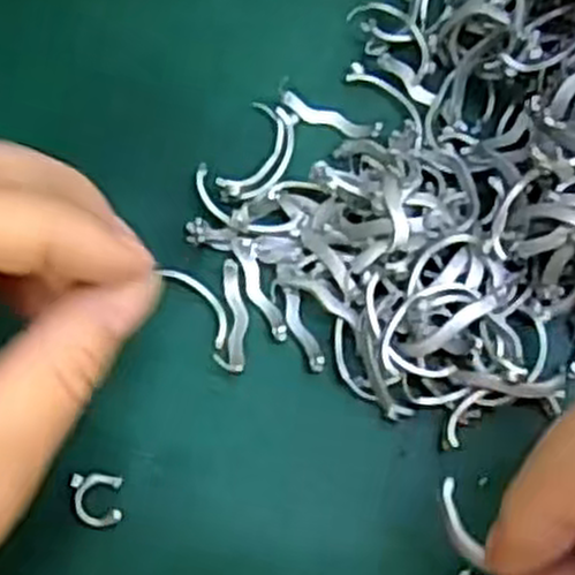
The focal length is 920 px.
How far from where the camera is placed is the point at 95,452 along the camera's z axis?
25.4cm

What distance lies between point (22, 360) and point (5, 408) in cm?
1.1

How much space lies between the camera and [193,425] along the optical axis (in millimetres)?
259

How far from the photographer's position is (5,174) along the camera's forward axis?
0.618 ft

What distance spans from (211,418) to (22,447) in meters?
0.083

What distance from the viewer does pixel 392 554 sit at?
251 millimetres

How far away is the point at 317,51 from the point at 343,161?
40 millimetres

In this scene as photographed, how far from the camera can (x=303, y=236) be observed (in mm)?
269

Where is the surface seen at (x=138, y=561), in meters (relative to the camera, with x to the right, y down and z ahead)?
(-0.040, 0.074, 0.248)

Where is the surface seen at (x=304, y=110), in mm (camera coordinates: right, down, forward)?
(5, -55, 285)

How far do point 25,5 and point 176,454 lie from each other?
158mm

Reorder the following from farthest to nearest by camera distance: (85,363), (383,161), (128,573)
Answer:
(383,161) → (128,573) → (85,363)

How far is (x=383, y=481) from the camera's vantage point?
0.257m

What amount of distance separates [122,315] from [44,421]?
2.8cm

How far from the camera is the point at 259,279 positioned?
269mm

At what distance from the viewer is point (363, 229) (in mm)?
264

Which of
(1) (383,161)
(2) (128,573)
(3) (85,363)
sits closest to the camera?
(3) (85,363)

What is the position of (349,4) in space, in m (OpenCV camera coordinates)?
(0.020, -0.092, 0.298)

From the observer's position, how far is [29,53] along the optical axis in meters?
0.296

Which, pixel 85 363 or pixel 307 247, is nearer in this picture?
pixel 85 363

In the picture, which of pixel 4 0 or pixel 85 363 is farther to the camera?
pixel 4 0

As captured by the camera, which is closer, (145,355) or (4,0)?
(145,355)

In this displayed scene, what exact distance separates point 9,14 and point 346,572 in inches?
8.05
